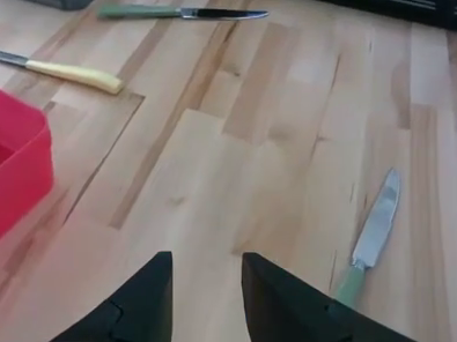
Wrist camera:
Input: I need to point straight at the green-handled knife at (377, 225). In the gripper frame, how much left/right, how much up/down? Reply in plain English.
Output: Go 16 cm right and 7 cm down.
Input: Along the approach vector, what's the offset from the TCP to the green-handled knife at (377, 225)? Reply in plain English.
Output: 19 cm more.
